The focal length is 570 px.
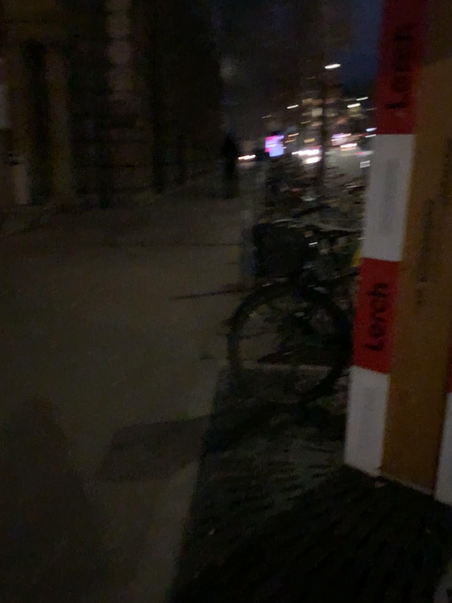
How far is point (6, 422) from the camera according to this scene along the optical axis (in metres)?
2.90

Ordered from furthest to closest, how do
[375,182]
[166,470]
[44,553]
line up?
[166,470] → [375,182] → [44,553]

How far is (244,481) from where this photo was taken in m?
2.52

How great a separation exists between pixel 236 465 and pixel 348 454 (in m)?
0.55

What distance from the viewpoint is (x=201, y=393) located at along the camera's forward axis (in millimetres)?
3331

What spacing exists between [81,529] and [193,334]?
7.31 ft

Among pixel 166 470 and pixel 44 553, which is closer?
pixel 44 553

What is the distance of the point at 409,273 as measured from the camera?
2333 mm

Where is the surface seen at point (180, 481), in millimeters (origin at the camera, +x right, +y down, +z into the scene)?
(-202, 792, 2497)

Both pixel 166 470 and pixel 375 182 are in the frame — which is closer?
pixel 375 182

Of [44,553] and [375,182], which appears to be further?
[375,182]

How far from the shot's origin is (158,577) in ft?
6.38

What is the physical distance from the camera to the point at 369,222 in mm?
2384

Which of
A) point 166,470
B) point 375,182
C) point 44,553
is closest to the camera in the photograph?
point 44,553

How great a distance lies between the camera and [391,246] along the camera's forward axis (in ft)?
7.72

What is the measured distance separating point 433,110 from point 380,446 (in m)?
1.44

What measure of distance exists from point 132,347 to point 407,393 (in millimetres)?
2111

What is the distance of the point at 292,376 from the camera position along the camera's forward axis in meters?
3.43

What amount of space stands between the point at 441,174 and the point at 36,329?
3159 millimetres

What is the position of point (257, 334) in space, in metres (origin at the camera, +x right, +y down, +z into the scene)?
(0.24, 0.25, 4.26)

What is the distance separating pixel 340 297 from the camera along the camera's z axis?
3266 millimetres

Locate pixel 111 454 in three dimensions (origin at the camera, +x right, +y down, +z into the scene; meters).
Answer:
(-0.54, 0.72, 2.65)

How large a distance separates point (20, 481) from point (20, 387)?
38.0 inches
